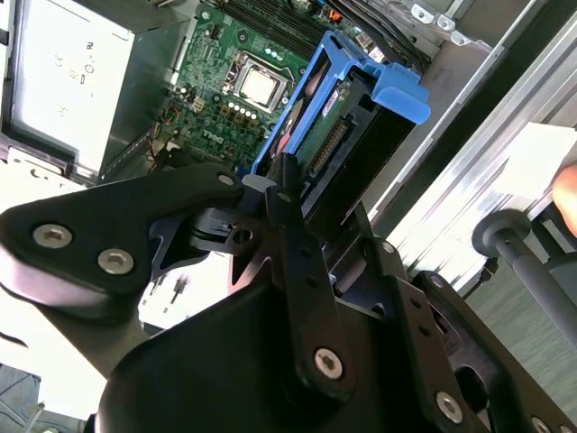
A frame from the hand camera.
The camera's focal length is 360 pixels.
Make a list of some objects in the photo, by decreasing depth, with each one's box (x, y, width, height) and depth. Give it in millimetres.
- white paper: [495, 123, 82, 76], 454 mm
- green computer motherboard: [158, 5, 152, 167], 406 mm

